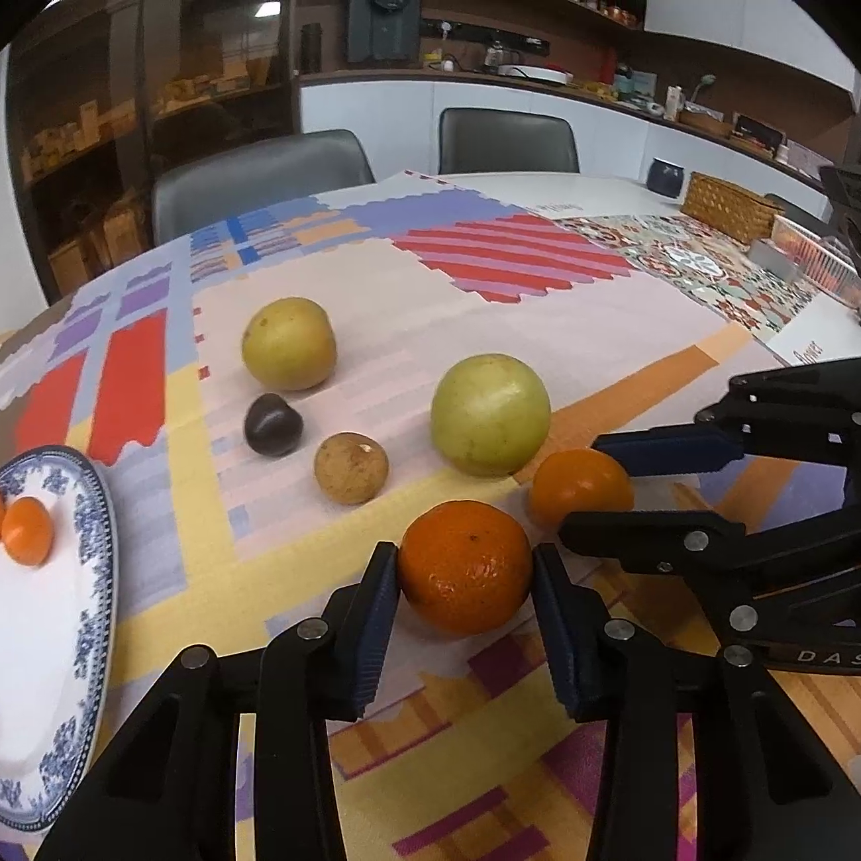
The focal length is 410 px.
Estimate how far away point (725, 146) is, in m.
1.090
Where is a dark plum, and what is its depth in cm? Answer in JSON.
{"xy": [271, 424], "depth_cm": 15.8}
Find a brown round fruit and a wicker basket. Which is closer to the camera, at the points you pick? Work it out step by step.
Brown round fruit: at (350, 467), depth: about 14.2 cm
Wicker basket: at (732, 206), depth: about 52.1 cm
Comparison: 14.2 < 52.1
Closer to the camera: brown round fruit
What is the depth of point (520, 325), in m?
0.250
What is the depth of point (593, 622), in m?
0.082
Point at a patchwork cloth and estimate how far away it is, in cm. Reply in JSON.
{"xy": [603, 318], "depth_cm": 26.7}
